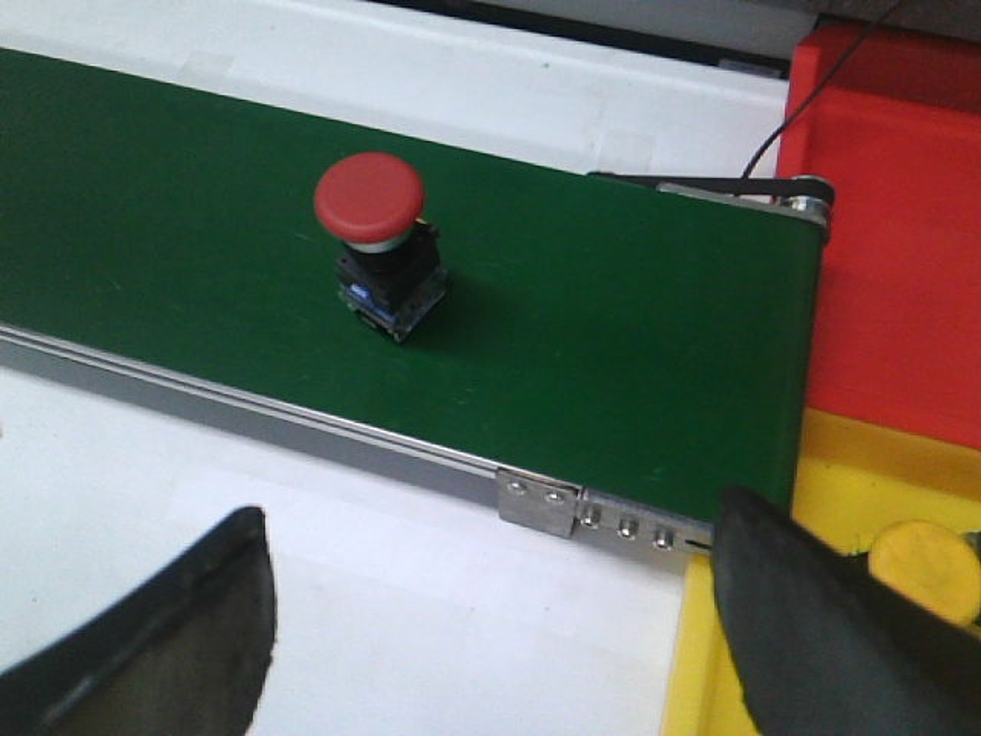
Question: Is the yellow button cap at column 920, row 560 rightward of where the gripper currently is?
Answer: Yes

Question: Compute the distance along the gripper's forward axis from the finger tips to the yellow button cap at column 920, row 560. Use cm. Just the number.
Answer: 12.7

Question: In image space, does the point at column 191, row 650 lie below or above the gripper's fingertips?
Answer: Below

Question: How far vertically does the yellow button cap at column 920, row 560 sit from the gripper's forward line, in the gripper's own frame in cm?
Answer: 9.2 down

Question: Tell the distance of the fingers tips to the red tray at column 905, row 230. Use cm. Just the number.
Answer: 39.0

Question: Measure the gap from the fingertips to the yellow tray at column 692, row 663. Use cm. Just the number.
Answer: 21.7

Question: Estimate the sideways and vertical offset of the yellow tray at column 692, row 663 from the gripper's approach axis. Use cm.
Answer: 7.7 right and 14.8 down

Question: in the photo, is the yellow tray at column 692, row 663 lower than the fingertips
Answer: Yes

